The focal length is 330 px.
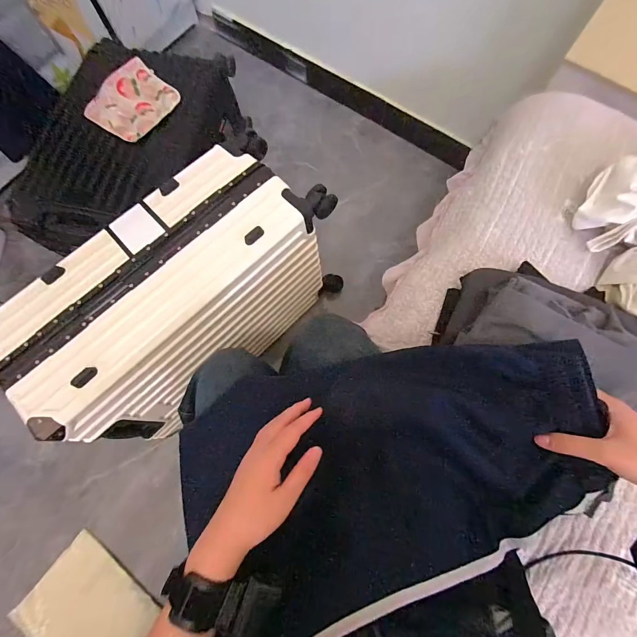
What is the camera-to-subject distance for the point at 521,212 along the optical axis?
57.4 cm

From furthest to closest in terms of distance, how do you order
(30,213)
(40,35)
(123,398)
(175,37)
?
1. (175,37)
2. (40,35)
3. (30,213)
4. (123,398)

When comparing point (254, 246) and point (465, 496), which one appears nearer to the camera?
point (465, 496)

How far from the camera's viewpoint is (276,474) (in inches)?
12.25

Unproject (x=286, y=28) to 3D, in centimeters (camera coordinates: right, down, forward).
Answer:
(-14.1, -128.6, 144.6)

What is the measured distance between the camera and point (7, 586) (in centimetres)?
84.6

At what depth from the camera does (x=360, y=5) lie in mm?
1458

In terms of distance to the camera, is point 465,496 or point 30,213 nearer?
point 465,496

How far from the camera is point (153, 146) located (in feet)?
2.84

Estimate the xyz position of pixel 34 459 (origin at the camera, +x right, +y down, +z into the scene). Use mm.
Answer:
(-792, 393, 909)

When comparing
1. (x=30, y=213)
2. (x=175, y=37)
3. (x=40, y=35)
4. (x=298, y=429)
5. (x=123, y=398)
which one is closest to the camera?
(x=298, y=429)

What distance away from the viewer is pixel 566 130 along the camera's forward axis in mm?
599

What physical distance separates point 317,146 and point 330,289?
1.727ft

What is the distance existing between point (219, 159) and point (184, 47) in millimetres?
982

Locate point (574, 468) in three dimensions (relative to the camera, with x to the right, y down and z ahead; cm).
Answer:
(25.3, 14.8, 32.2)

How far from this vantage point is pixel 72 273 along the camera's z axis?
0.60 metres

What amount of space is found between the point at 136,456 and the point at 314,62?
1.44 m

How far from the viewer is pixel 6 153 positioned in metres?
1.03

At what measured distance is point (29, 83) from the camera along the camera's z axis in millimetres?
1001

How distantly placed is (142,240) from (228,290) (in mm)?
186

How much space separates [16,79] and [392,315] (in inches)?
51.72

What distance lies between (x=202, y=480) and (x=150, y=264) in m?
0.38
